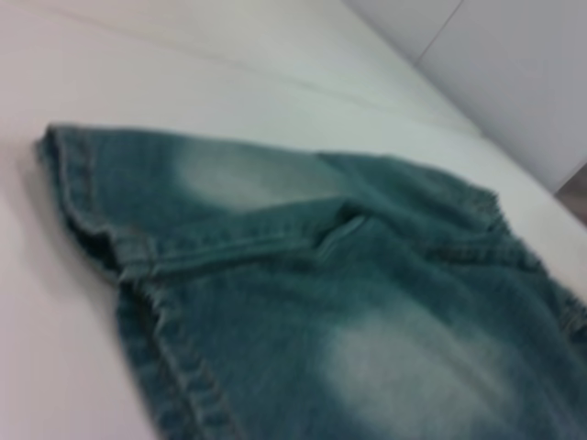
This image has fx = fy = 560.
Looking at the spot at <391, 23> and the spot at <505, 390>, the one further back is the spot at <391, 23>.
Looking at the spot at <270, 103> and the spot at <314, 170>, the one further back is the spot at <270, 103>.
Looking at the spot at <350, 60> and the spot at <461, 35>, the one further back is the spot at <461, 35>.
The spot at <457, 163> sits 80 cm from the camera.
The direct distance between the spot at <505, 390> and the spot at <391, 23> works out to 101 cm.
